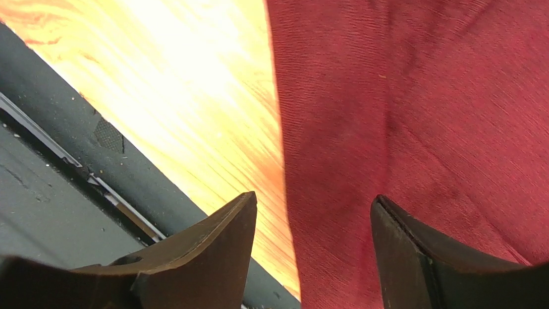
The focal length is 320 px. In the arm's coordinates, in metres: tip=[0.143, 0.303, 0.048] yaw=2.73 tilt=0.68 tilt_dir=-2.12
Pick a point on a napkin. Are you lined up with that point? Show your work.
Napkin: at (461, 100)
Where the gripper would land if lowered straight down: (305, 182)
Offset right in the image ≈ 0.089 m
Offset up in the image ≈ 0.046 m
Image right, in the arm's axes = (cos(yaw), sin(yaw)) = (cos(2.73), sin(2.73)) = (-0.916, 0.400)
Image up, in the arm's axes = (-sin(yaw), cos(yaw)) = (-0.400, -0.916)
Move = offset right * image right + offset up * image up = 0.089 * (-0.916, 0.400) + 0.046 * (-0.400, -0.916) = (-0.100, -0.007) m
New position = tip + move = (0.143, 0.303) + (-0.100, -0.007) = (0.043, 0.296) m
Length of the move = sqrt((-0.100)^2 + (-0.007)^2) = 0.100 m
Lined up (within 0.02 m)? 0.100 >= 0.02, so no
